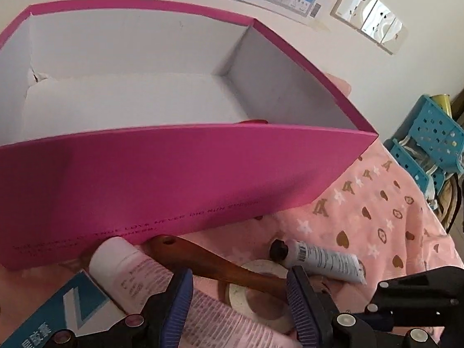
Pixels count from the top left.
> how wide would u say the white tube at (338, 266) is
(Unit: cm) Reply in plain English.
roughly 2.3 centimeters
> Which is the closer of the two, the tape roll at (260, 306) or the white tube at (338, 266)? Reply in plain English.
The tape roll, I think.
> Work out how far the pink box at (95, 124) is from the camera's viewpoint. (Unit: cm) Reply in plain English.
That's 20.8 centimeters.
